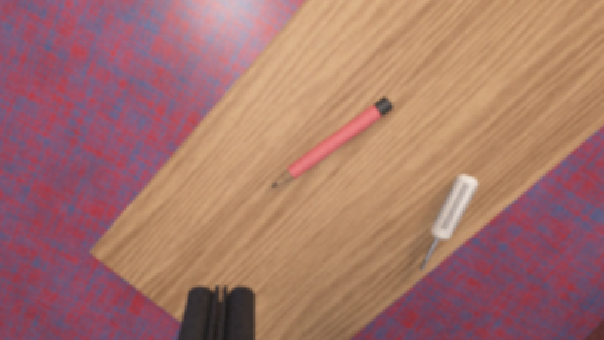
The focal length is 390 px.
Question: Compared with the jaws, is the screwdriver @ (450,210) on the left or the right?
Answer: Right

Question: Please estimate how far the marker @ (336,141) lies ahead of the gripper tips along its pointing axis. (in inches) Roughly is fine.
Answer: 8 in

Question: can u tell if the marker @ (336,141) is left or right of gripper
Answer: Right

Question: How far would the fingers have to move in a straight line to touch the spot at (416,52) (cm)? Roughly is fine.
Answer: 27 cm

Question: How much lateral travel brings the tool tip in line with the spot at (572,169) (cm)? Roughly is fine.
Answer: Right 28 cm

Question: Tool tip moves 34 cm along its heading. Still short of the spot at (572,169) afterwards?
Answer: No

